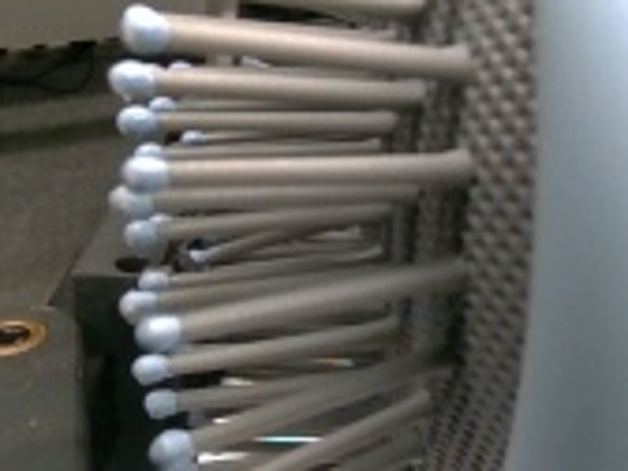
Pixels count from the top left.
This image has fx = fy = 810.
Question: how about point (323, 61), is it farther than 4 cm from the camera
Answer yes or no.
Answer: yes

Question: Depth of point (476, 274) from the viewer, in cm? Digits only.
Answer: 6.9

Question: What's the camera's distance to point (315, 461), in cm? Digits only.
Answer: 7.8

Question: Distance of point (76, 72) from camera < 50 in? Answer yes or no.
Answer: no

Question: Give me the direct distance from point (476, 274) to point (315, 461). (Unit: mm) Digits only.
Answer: 25

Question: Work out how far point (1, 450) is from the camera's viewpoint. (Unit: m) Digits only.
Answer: 0.064

